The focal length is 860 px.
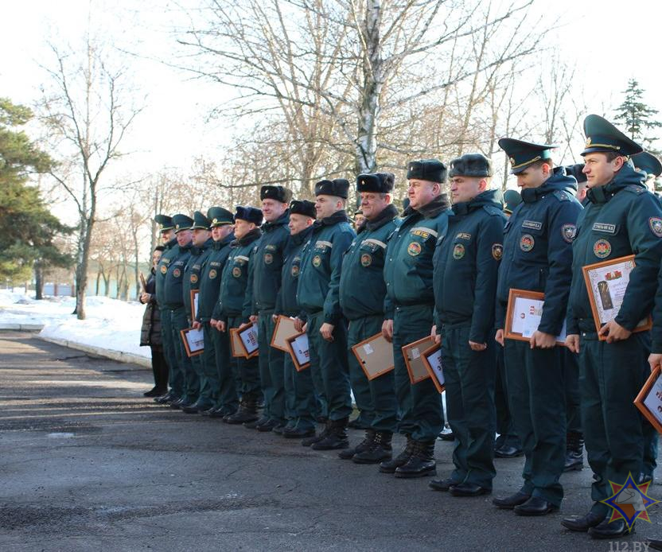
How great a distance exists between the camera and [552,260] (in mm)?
5605

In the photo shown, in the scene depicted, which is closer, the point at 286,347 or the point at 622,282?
the point at 622,282

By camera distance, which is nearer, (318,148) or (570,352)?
(570,352)

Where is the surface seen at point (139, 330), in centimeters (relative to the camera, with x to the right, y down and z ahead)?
(-494, 141, 2225)

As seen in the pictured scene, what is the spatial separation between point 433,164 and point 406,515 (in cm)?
291

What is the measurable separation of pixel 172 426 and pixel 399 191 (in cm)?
936

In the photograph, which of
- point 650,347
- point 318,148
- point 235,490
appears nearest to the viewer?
point 650,347

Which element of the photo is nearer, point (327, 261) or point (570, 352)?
point (570, 352)

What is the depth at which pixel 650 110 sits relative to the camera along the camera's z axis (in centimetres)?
2073

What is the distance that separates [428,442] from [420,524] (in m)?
1.63

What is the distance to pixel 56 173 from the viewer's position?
121 ft

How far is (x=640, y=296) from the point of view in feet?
15.8

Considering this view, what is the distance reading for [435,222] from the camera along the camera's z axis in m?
7.08

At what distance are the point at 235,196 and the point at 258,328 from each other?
12.6 metres

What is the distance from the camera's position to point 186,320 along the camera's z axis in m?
11.5

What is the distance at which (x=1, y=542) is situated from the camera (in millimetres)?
4891

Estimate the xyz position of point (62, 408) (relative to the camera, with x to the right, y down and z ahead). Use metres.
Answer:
(-3.38, 1.67, 10.85)

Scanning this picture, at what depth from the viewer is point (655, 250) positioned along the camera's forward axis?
480 cm

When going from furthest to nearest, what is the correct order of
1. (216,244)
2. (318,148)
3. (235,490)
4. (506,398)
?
1. (318,148)
2. (216,244)
3. (506,398)
4. (235,490)

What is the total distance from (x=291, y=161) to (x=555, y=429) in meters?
11.6

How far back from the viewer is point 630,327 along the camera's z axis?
15.8 ft

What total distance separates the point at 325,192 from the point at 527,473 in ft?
12.7

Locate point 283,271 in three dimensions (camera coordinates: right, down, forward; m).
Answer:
(-0.51, -0.05, 9.20)
